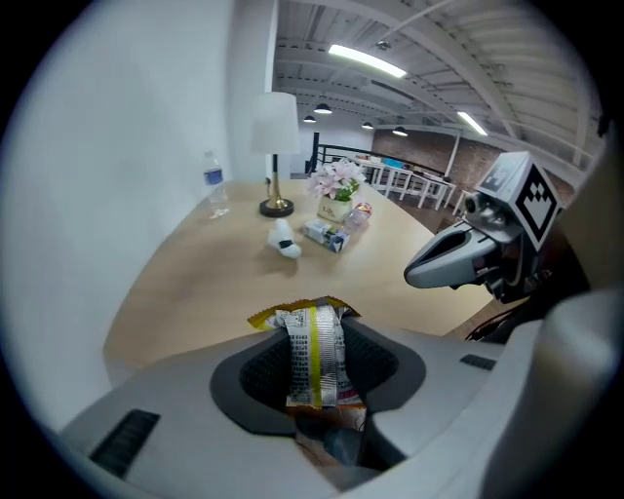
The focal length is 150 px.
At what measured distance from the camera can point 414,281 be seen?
146 mm

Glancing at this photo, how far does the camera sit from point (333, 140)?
5.00 m

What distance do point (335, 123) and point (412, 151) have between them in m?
3.12

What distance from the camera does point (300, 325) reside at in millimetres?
86

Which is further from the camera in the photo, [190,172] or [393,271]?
[190,172]

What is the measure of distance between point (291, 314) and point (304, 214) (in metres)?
0.47

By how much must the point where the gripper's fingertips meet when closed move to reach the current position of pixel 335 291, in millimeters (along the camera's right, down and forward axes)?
(37, 37, 179)

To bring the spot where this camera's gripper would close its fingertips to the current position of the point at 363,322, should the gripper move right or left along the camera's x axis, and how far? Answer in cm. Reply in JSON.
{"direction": "right", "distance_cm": 2.4}

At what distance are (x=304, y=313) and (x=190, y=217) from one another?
2.000 ft

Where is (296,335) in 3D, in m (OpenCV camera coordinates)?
(-0.010, 0.055, 0.083)

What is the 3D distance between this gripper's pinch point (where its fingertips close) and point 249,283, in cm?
22.5

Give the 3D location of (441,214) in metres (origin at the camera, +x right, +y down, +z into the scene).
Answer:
(3.298, -0.845, 3.062)

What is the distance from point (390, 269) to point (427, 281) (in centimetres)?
23.1

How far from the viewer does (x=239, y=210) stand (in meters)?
0.53

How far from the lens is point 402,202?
3279 millimetres

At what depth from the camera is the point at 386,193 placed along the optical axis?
3369 millimetres

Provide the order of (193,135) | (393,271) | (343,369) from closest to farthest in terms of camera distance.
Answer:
(343,369), (393,271), (193,135)

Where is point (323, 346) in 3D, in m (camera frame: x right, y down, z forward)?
(0.006, 0.064, 0.084)

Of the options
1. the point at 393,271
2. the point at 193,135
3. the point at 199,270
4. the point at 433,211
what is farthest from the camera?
the point at 433,211

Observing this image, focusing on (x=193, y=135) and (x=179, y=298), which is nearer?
(x=179, y=298)

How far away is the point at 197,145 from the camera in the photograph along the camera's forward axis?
0.49 metres

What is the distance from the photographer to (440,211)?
3.23 meters

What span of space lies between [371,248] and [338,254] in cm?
11.3

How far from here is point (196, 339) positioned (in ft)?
0.59

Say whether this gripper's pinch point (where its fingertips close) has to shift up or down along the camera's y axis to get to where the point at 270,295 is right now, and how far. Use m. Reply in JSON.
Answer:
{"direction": "down", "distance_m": 0.039}

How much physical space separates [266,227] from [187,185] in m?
0.41
